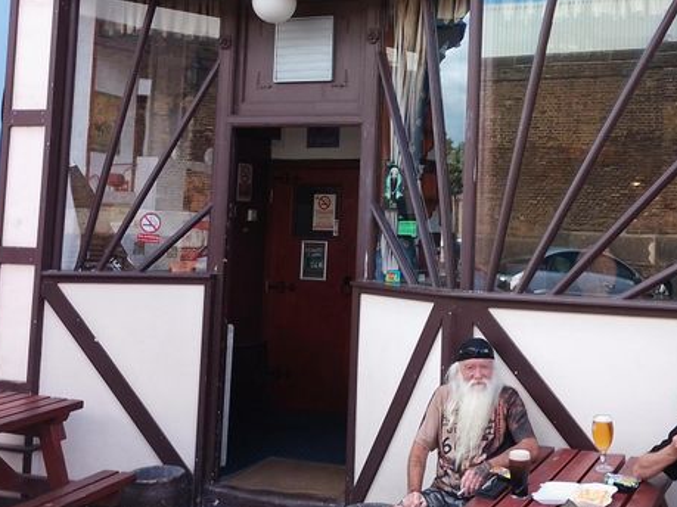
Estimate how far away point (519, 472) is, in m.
3.781
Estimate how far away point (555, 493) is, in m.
3.684
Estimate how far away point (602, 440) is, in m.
4.039
